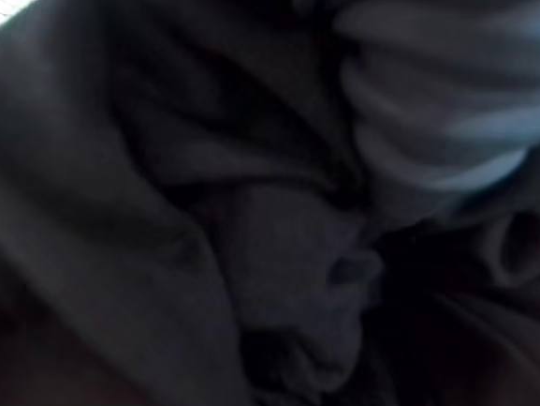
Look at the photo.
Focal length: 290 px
Say how much deeper the spot at pixel <529, 377> sits than the spot at pixel <392, 64>. Use mm. Digits only.
21
Report the depth value at the spot at pixel <2, 374>. Use mm. Digits only.
65
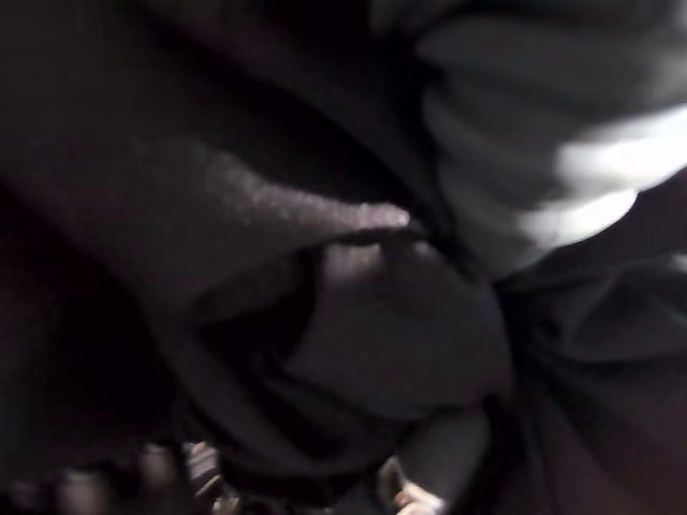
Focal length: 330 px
Report the depth value at the spot at pixel <250, 234>. Use mm. Digits only.
66
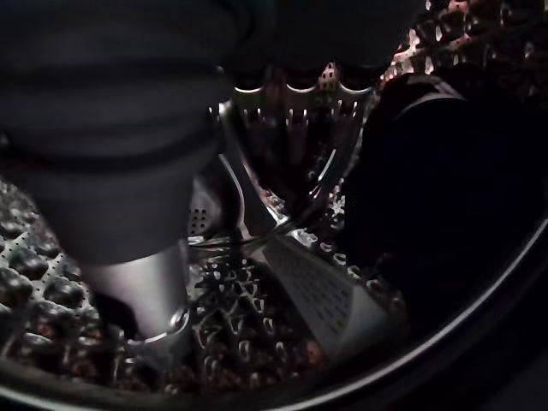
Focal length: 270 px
Report the depth value at the spot at pixel <392, 38>. Use mm. Digits only.
79
